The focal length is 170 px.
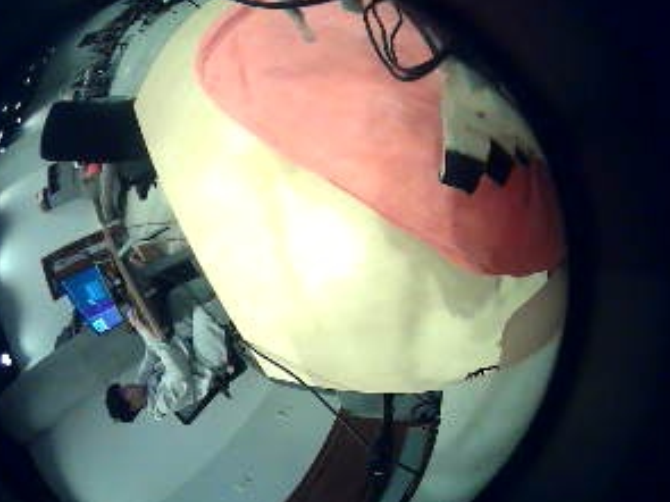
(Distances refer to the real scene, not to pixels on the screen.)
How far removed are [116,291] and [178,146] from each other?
2.22 m

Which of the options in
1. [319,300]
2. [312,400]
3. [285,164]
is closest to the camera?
[285,164]

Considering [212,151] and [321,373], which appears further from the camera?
[321,373]

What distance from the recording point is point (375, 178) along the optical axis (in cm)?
19.1

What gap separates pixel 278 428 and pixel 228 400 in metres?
0.67

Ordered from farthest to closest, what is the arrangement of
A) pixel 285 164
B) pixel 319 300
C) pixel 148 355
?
pixel 148 355, pixel 319 300, pixel 285 164

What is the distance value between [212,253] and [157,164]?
0.23m

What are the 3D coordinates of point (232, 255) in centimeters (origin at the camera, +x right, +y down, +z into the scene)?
(-14.4, 0.4, 21.4)

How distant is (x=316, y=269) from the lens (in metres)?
0.19

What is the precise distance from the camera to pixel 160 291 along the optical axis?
100.6 cm

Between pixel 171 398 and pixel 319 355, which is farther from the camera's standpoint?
pixel 171 398

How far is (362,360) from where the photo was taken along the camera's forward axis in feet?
0.70

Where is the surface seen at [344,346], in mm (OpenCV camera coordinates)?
(20, 125, 215)

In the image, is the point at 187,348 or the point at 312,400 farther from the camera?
the point at 312,400

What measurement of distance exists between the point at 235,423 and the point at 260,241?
2.00 meters

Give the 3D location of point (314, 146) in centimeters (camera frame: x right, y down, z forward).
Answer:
(-1.2, -10.2, 15.7)

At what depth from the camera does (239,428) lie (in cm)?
90.5

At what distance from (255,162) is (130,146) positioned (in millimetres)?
800

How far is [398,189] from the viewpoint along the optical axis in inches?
7.42

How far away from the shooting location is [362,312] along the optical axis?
0.630ft

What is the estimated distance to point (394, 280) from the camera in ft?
0.56

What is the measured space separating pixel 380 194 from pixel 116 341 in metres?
2.53

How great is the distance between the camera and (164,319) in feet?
2.82
